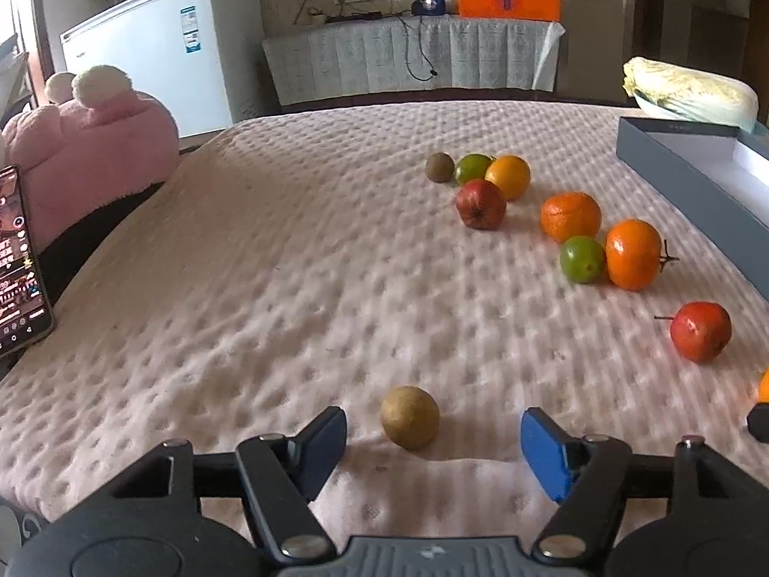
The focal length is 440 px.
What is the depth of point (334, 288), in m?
0.246
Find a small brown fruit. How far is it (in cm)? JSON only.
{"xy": [410, 417], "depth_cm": 16.0}
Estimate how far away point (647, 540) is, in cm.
5.7
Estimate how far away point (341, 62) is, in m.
1.559
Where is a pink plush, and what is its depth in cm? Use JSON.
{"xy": [97, 147], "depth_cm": 28.1}
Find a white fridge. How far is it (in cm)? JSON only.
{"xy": [161, 59], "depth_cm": 126.4}
